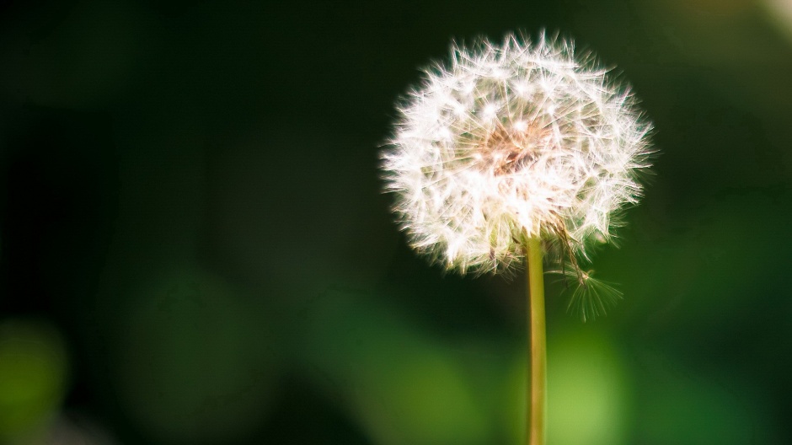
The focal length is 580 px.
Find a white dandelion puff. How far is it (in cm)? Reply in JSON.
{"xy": [513, 155], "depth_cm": 9.3}
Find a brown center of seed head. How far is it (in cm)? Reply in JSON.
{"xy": [512, 146], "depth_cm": 9.3}
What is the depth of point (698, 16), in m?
0.139
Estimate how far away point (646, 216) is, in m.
0.136
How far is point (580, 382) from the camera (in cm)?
13.7
